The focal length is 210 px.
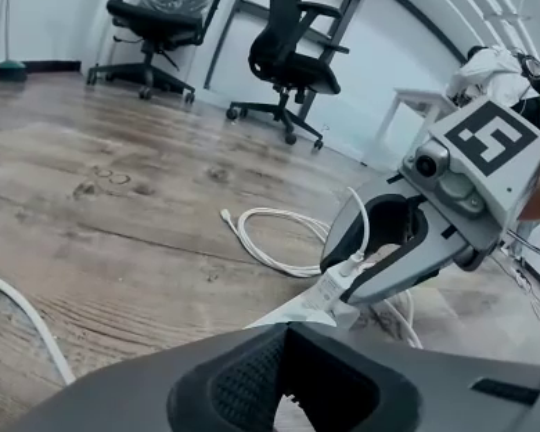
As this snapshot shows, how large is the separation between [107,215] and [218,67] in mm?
2048

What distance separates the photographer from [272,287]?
0.782ft

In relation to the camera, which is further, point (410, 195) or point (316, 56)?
point (316, 56)

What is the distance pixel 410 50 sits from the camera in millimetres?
1683

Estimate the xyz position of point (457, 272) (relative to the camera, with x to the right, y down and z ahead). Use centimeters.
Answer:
(57.9, 17.4, 49.4)

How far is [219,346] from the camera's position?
0.079m

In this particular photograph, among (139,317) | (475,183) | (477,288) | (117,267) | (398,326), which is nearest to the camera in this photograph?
(475,183)

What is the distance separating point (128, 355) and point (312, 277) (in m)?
0.224

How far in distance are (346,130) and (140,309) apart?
8.042 ft

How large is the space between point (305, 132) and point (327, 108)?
0.490 metres

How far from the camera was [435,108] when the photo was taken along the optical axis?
3.926 ft

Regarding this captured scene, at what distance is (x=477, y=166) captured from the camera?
110 mm

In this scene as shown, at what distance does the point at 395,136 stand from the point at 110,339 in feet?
9.359

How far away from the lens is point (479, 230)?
0.113 metres

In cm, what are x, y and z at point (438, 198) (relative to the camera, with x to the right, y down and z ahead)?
(13.9, -1.5, 14.3)

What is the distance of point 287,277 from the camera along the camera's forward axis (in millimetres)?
260

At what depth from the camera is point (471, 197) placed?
0.119m

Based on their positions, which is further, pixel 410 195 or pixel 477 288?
pixel 477 288

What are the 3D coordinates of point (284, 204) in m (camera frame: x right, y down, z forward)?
(0.031, -0.026, 0.452)

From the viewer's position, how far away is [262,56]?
43.51 inches

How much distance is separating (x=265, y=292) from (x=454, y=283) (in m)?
0.544

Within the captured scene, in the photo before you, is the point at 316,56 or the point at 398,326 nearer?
the point at 398,326

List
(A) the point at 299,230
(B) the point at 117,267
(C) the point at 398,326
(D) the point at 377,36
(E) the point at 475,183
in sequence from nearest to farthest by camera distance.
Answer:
(E) the point at 475,183
(B) the point at 117,267
(C) the point at 398,326
(A) the point at 299,230
(D) the point at 377,36
